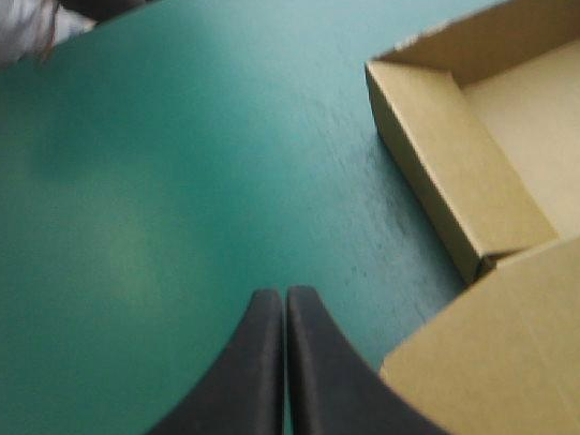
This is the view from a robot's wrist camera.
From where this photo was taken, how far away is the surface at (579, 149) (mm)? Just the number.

443

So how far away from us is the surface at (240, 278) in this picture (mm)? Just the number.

469

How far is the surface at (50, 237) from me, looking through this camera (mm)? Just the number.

525

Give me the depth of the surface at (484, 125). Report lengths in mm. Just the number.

468

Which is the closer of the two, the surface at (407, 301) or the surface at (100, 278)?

surface at (407, 301)

